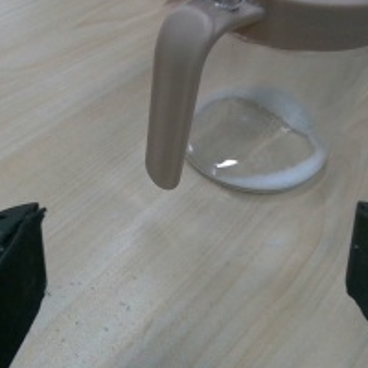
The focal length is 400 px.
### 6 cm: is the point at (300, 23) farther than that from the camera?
Yes.

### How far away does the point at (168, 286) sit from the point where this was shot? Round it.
16 cm.

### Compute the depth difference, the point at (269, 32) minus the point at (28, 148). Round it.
-7 cm.

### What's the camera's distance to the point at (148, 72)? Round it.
25 cm.

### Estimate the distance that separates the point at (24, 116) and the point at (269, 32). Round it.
14 cm.

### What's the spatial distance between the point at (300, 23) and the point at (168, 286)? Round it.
10 cm.

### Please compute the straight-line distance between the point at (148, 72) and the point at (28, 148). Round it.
9 cm.

